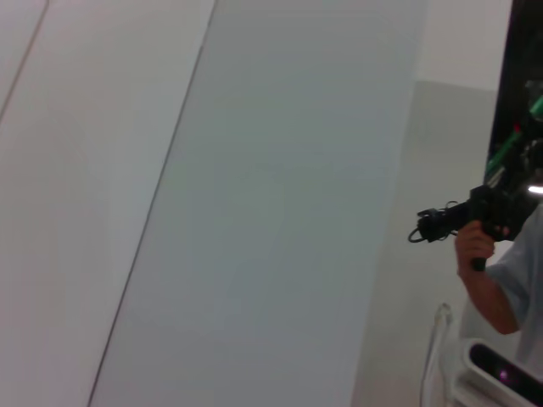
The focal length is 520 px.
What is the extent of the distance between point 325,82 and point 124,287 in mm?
495

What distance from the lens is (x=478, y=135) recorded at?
195.1 cm

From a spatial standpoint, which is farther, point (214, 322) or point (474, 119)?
point (474, 119)

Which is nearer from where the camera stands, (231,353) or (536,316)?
(231,353)

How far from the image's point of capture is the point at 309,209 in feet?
2.827

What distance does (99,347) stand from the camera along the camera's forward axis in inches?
32.06

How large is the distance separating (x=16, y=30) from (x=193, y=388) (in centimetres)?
55.9

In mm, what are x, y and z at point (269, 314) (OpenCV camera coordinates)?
(6, 173, 823)

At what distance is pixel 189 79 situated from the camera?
945 mm

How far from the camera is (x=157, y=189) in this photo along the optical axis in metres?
0.905

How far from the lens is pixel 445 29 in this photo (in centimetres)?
208.6

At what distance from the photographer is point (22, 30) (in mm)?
506

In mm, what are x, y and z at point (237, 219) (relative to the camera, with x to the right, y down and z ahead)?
(-47, 23, 872)

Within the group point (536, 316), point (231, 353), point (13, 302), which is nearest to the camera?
point (13, 302)

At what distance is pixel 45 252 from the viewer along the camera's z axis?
24.23 inches

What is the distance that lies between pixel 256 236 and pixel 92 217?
269 millimetres

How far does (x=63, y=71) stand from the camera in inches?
22.84

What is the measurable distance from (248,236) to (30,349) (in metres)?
0.365

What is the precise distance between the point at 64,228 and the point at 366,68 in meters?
0.573

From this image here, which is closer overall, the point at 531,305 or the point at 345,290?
the point at 345,290

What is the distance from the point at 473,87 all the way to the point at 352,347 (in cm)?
154.5

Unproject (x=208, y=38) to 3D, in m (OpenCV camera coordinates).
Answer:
(-0.106, -0.311, 0.965)

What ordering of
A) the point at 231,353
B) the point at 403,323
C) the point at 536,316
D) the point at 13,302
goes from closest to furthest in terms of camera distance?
1. the point at 13,302
2. the point at 231,353
3. the point at 536,316
4. the point at 403,323
